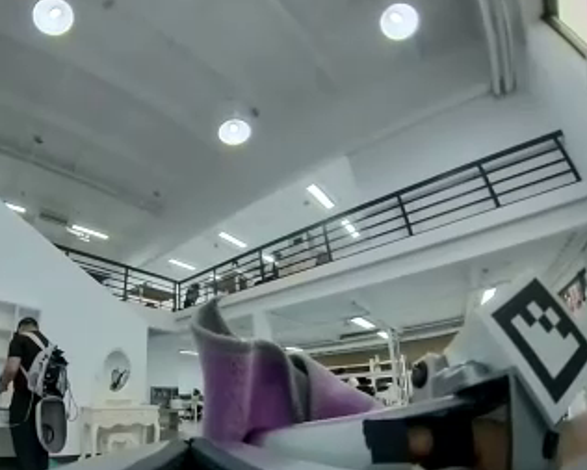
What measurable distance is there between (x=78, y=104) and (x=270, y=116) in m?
3.45

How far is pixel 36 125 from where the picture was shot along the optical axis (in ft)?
12.85

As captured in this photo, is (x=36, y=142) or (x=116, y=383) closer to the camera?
(x=116, y=383)

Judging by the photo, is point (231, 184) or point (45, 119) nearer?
point (45, 119)

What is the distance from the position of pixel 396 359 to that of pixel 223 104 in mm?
4765

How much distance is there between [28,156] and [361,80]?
6596mm

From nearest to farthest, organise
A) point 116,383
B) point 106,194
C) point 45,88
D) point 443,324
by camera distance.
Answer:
point 116,383 → point 45,88 → point 106,194 → point 443,324

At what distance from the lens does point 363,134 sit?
5.30 metres

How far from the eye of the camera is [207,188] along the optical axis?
638.8 centimetres

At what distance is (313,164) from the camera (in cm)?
583.4

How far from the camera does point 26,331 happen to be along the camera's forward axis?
1.36 meters

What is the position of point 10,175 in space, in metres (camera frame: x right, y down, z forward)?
(-6.105, -1.850, 4.345)

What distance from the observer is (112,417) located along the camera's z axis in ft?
6.96

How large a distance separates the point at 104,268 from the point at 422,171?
235.27 inches

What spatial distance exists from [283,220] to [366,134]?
122.89 inches

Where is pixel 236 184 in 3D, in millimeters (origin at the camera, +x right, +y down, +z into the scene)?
(-1191, -1124, 6221)

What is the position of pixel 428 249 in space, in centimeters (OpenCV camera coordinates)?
(167.3, 13.1, 362.2)

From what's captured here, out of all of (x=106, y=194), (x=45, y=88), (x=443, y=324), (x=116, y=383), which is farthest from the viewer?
(x=443, y=324)

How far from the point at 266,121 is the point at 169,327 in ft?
14.96

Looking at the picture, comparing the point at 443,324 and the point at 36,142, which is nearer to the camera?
the point at 36,142

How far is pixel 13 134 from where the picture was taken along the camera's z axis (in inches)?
149.77

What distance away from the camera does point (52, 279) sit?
2389 millimetres

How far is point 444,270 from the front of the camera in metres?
3.68
